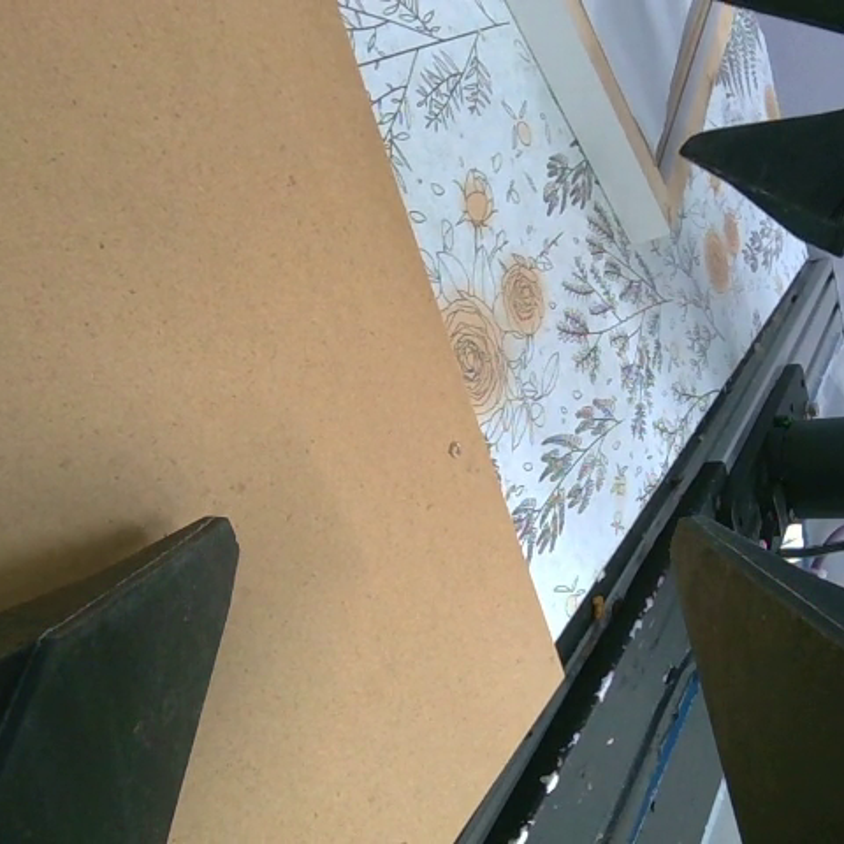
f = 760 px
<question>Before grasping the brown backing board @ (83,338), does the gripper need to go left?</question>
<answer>yes</answer>
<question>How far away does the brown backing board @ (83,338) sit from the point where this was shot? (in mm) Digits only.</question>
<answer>145</answer>
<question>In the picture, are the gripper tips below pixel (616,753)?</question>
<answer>no</answer>
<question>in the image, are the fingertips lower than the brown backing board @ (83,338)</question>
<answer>yes</answer>
